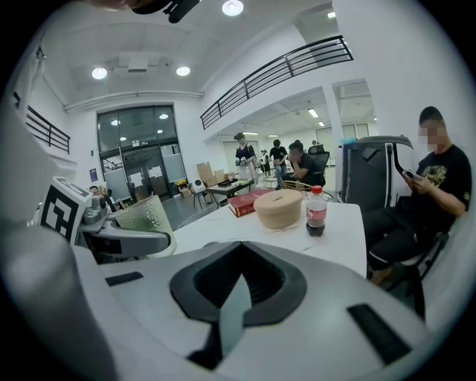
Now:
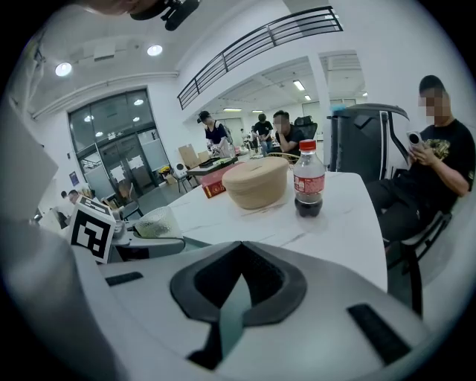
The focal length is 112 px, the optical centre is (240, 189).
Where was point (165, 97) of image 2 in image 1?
[189, 116]
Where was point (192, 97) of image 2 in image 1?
[214, 119]
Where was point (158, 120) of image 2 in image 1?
[180, 135]
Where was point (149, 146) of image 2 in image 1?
[169, 159]
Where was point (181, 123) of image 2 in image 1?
[201, 141]
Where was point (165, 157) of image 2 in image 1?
[183, 171]
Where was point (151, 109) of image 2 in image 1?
[175, 125]
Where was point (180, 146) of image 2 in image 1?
[198, 163]
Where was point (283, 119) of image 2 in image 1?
[298, 151]
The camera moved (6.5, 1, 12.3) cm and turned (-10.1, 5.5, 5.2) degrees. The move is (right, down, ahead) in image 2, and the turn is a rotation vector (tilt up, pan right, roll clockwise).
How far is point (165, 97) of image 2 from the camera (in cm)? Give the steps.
In image 1: (189, 116)
Lens distortion: too large to triangulate
Estimated depth ≈ 354.8 cm
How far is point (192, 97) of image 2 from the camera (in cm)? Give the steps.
In image 1: (214, 119)
Lens distortion: too large to triangulate
Estimated depth ≈ 357.0 cm
